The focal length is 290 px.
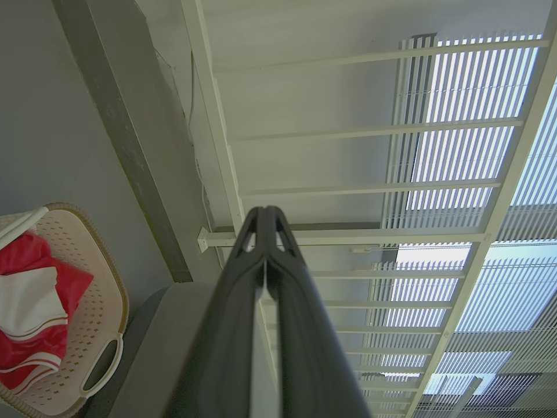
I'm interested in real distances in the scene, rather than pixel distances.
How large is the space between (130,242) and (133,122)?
0.32 metres

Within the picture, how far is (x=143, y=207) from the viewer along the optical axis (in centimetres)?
79.3

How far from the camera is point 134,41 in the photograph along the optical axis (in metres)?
0.67

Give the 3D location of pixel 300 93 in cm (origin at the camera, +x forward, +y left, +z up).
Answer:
(90.0, -7.1, 36.8)

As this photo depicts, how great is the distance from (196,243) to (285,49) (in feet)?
2.31

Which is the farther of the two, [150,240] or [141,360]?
[150,240]

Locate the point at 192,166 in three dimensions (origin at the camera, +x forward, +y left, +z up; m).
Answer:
(1.005, 0.310, 0.153)

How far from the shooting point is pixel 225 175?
869mm

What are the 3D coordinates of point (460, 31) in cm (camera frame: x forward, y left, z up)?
(74.9, -48.0, 46.8)

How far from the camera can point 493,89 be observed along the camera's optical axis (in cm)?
78.1

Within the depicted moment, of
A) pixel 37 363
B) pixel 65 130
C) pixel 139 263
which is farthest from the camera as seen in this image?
pixel 139 263

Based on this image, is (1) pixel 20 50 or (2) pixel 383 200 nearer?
(1) pixel 20 50

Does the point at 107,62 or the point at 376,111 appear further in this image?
the point at 376,111

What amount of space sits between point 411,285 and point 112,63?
125.0cm

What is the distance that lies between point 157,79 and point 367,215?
89.9cm

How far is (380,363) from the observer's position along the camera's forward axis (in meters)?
1.44

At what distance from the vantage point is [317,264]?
126.8 cm

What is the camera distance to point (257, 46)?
2.621 feet

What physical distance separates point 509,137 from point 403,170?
28.8cm

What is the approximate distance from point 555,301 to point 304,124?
1.41 meters

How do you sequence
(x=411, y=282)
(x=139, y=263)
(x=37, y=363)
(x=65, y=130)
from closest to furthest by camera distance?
(x=37, y=363) → (x=65, y=130) → (x=139, y=263) → (x=411, y=282)

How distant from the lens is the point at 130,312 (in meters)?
0.73

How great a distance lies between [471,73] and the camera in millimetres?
776
